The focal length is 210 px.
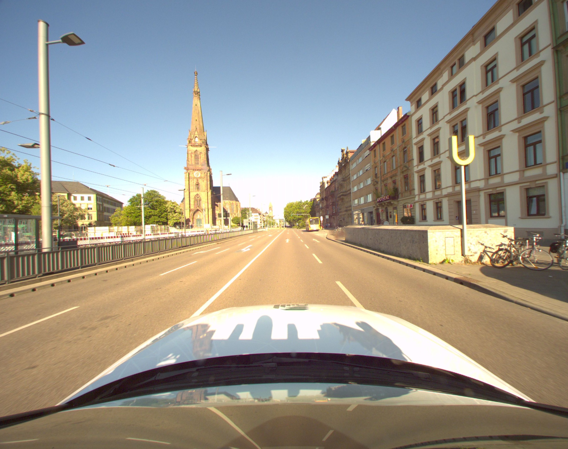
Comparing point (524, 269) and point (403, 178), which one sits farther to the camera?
point (403, 178)

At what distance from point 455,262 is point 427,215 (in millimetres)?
20026

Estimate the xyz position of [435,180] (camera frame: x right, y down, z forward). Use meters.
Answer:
(16.10, -4.67, 23.27)

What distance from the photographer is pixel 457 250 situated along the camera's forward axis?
755 cm

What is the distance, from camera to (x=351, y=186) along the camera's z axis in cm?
5297

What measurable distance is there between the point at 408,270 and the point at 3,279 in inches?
484

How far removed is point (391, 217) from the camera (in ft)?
108

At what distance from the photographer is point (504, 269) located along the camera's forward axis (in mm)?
6567

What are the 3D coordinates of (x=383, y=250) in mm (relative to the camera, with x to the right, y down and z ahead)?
(5000, 1397, 11126)

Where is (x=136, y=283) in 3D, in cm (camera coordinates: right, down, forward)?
(-475, 185, 667)

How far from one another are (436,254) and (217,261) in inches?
364

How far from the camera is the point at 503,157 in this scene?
15787 mm

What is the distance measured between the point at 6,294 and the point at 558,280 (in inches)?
572

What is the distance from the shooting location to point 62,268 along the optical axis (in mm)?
7787

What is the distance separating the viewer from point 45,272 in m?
7.23

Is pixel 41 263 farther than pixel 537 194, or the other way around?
pixel 537 194

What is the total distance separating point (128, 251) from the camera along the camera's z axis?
11.0m

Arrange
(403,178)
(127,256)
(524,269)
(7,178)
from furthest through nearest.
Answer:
(7,178) > (403,178) > (127,256) > (524,269)

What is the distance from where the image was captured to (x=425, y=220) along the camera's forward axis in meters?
25.3

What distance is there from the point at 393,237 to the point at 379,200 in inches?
1053

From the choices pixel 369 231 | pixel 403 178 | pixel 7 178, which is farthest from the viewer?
pixel 7 178

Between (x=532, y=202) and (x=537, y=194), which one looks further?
(x=532, y=202)

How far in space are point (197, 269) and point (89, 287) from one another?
122 inches
